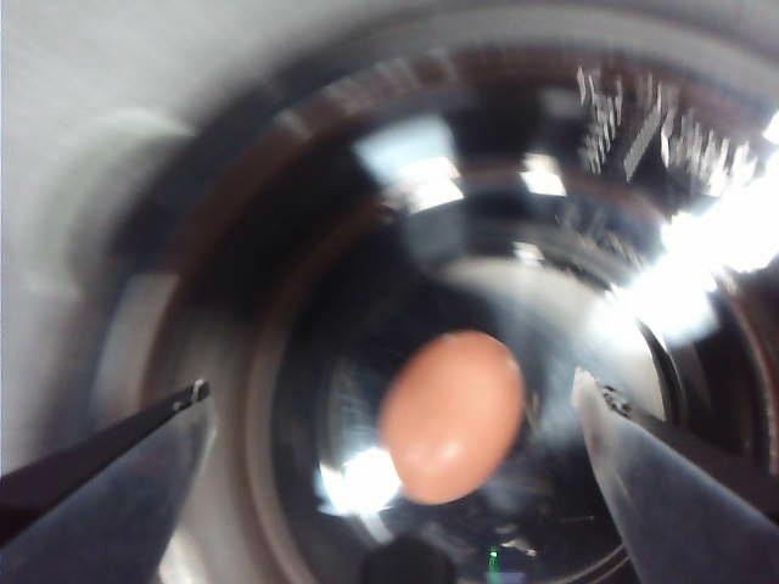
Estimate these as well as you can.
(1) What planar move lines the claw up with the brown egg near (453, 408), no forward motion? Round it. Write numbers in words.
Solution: two centimetres right / two centimetres down
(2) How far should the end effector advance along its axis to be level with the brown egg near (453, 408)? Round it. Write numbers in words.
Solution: three centimetres
